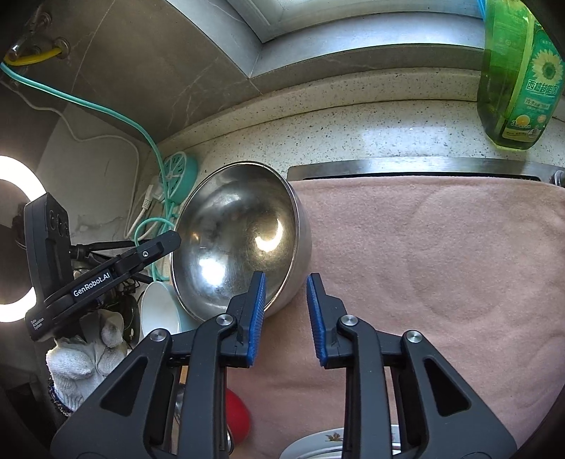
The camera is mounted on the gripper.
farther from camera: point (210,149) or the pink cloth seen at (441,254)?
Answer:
point (210,149)
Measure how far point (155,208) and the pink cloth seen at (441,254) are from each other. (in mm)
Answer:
485
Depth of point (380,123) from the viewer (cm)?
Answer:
23.9
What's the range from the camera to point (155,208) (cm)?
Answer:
40.5
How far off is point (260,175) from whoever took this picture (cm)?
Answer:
18.7
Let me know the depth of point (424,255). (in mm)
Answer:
155
